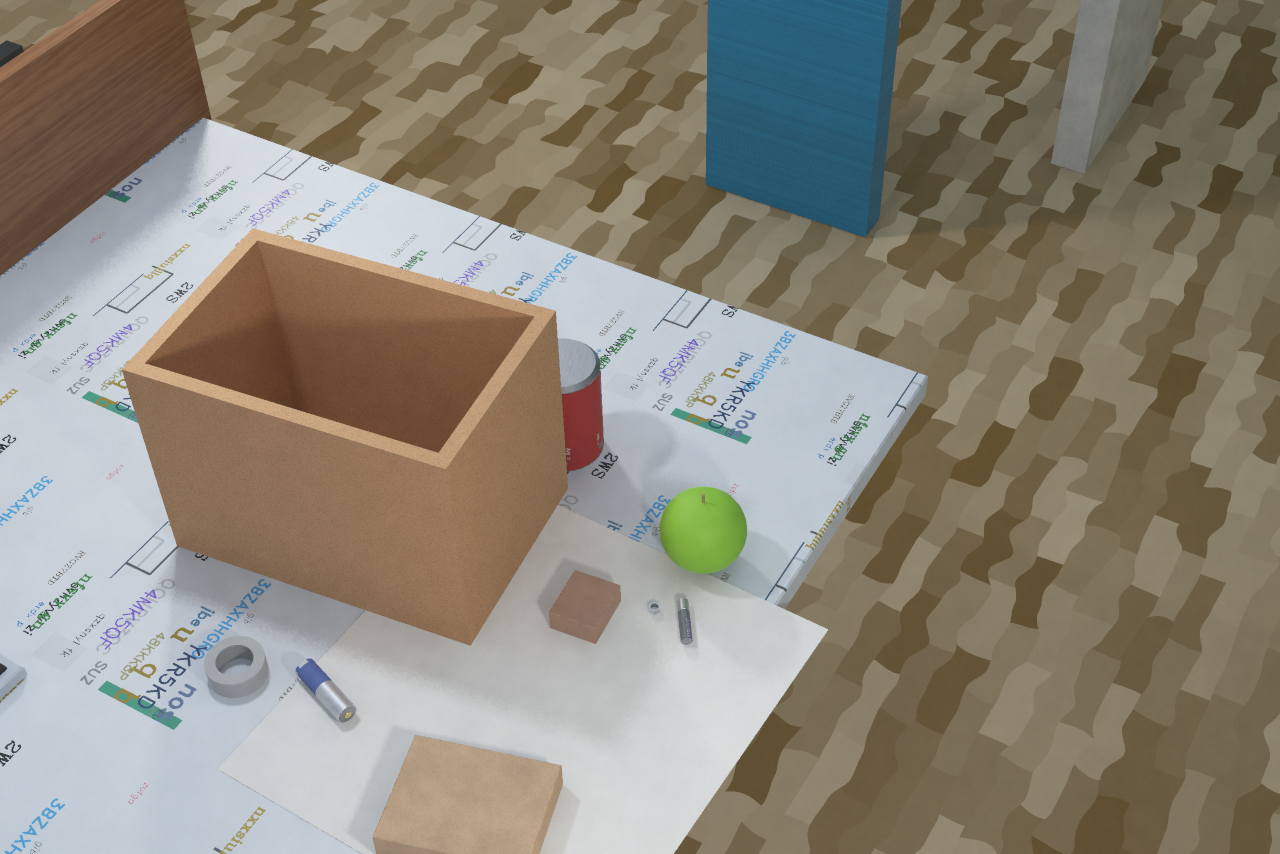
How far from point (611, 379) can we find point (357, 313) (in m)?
0.290

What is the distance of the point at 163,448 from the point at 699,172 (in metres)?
1.800

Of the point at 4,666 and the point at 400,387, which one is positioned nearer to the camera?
the point at 4,666

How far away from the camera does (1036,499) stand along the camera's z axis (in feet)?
8.337

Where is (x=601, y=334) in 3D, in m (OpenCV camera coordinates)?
(-0.039, -0.095, 1.763)

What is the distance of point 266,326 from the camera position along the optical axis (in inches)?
62.34

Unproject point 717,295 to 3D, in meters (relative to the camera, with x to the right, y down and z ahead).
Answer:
(0.130, -0.220, 2.880)

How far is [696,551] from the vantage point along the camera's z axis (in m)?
1.488

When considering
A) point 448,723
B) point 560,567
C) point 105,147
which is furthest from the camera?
point 105,147

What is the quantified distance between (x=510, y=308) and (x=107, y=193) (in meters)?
0.713

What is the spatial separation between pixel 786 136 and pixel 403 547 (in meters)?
1.677

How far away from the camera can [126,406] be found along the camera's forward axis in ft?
5.576

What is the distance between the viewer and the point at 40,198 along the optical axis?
185.9 cm

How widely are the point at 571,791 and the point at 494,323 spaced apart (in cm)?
39.9

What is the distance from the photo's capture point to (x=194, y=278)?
1.837m

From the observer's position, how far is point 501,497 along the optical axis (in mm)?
1453

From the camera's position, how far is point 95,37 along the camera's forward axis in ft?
6.061

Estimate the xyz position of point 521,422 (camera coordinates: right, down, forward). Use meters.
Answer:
(-0.100, -0.004, 1.450)

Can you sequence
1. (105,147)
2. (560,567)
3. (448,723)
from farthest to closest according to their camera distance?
1. (105,147)
2. (560,567)
3. (448,723)

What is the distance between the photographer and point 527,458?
4.877 feet

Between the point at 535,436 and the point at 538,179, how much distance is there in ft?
5.550

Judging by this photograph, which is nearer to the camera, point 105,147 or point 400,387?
point 400,387
